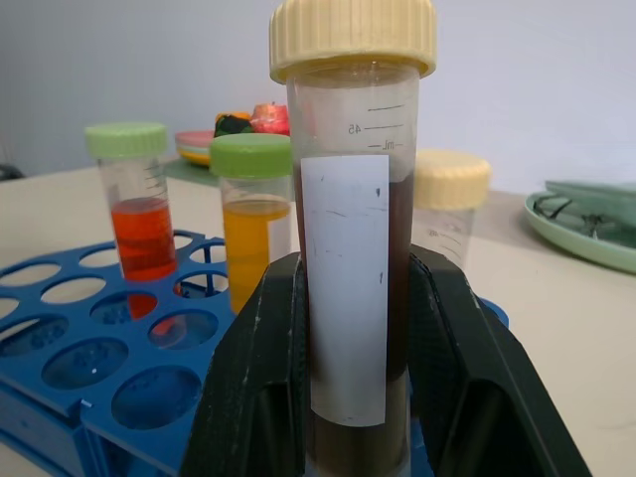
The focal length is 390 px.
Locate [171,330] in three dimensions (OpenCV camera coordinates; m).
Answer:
(-0.059, 0.040, 0.164)

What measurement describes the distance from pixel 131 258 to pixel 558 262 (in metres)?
0.334

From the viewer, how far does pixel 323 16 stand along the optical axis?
0.208ft

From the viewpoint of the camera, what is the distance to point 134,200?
180mm

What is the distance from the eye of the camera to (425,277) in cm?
8.0

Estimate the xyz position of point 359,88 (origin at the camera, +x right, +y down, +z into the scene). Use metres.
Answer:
(0.008, -0.026, 0.068)

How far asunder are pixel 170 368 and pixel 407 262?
9.8cm

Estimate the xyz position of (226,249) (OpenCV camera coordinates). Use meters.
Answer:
(-0.036, 0.006, 0.164)

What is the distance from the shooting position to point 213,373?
0.197 ft

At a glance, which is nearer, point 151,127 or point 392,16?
point 392,16

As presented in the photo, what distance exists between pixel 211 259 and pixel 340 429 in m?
0.169

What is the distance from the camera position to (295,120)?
7.7 cm

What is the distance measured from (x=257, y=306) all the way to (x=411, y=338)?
3.4 cm

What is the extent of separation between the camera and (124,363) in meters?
0.137

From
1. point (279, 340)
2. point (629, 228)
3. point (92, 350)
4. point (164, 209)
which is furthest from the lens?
point (629, 228)

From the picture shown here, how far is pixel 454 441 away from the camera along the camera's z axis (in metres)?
0.062

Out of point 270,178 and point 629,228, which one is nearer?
point 270,178

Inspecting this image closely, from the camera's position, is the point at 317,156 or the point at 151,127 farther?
the point at 151,127

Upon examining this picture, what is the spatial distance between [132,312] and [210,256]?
6.4 centimetres

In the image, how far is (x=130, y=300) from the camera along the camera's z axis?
18.5 cm

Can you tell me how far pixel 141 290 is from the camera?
18.7 cm

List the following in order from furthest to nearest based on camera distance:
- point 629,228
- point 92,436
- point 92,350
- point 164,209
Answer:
point 629,228 → point 164,209 → point 92,350 → point 92,436

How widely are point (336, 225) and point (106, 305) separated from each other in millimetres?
150
